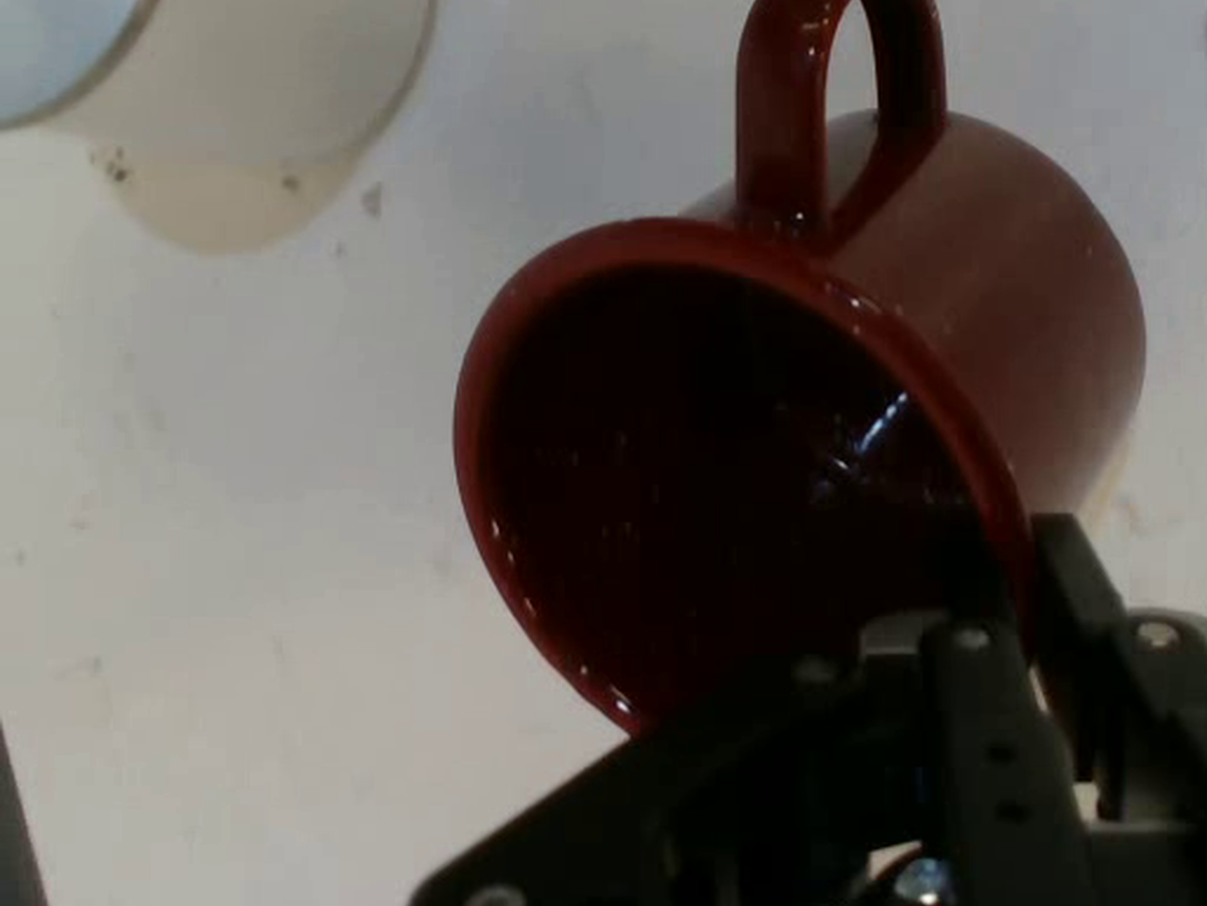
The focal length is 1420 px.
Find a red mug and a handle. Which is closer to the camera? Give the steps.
Red mug: at (735, 405), depth ≈ 25.3 cm
Handle: at (796, 10), depth ≈ 17.3 cm
Comparison: 17.3 < 25.3
Closer: handle
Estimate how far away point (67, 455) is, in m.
0.431
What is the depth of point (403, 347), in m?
0.390
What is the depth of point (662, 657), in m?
0.222
